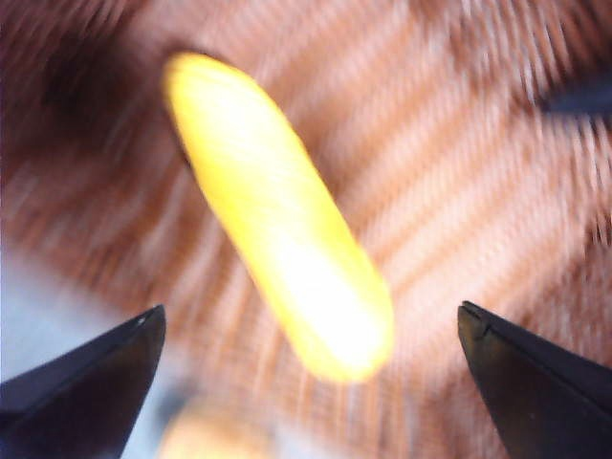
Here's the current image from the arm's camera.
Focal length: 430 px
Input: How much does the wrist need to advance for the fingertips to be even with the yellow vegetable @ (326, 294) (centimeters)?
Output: Looks like 5.7 centimetres.
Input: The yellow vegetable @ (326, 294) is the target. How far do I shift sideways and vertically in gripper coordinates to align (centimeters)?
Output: In gripper coordinates, pointing the fingers straight at the yellow vegetable @ (326, 294) calls for a shift of 0.6 centimetres to the right and 2.3 centimetres down.
